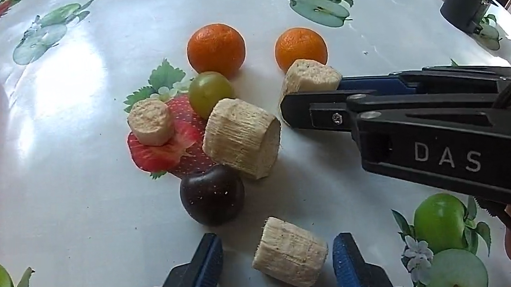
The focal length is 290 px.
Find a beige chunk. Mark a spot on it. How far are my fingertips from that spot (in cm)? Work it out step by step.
Where the fingertips would meet: pixel (275, 240), depth ≈ 13.1 cm
Beige chunk: pixel (291, 253), depth ≈ 10.9 cm
Ahead = object depth - fingertip depth = 10.9 - 13.1 = -2.2 cm
Right of the fingertips ≈ 0.6 cm
Down from the fingertips ≈ -0.1 cm
Distance = √(ahead² + right² + down²) = √((-2.2)² + 0.6² + (-0.1)²) = 2.3 cm
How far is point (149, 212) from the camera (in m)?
0.130
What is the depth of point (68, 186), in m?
0.128
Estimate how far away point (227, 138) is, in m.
0.124
